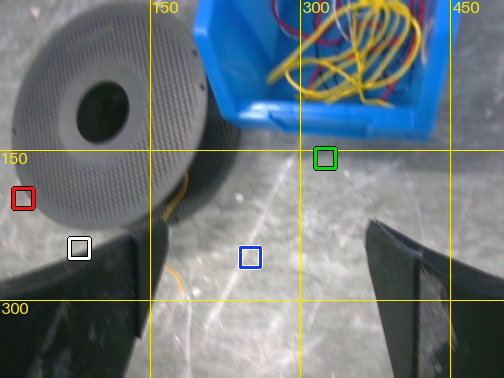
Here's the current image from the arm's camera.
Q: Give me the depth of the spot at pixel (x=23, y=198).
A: I'd estimate 0.409 metres.
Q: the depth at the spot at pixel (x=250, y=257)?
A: About 0.304 metres from the camera.
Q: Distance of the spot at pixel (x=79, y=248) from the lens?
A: 0.371 metres.
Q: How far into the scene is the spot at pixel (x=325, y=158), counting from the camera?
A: About 0.291 metres from the camera.
